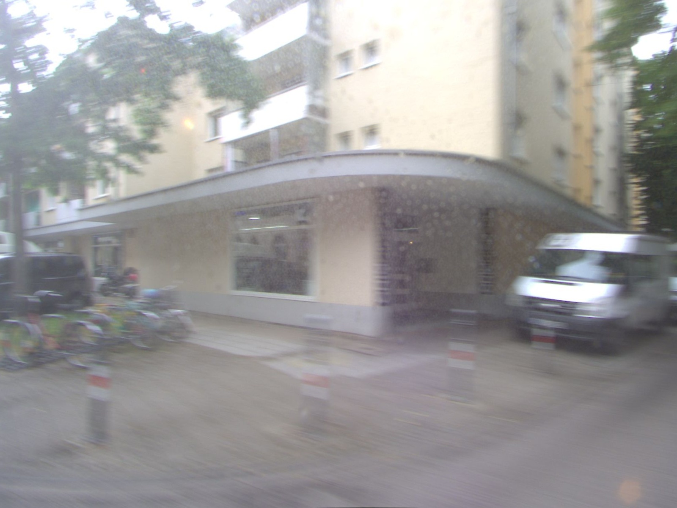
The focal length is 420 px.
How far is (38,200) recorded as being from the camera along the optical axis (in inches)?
1238

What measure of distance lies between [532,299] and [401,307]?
4559mm

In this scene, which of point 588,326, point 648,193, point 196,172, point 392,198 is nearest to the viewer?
point 588,326

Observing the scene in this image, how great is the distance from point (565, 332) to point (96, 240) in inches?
908

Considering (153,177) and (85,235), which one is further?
(85,235)

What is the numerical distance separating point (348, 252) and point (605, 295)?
5002mm

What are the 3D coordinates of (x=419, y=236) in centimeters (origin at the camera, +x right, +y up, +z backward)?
(253, 54, -1277)

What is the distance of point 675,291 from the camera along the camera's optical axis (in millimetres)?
10098

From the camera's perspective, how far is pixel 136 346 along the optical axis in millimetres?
7528

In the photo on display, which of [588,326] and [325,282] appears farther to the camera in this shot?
[325,282]

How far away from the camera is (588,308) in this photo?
23.6 ft

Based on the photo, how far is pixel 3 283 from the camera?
10494 mm

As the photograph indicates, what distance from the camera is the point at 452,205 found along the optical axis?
35.1 feet

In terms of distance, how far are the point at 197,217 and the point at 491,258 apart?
8.89 metres

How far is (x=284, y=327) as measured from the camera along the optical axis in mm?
9735

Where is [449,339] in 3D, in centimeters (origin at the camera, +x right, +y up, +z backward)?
(233, -172, -856)

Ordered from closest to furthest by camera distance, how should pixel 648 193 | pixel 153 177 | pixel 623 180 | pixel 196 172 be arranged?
pixel 153 177 → pixel 196 172 → pixel 648 193 → pixel 623 180

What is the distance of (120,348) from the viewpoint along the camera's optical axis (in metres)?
7.55

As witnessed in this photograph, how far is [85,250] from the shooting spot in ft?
77.5

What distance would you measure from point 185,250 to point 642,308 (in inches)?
492

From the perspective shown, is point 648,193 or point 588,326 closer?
point 588,326

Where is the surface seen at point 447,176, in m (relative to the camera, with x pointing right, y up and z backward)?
(1.91, 1.31, -7.20)

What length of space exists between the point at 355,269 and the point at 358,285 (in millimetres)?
326
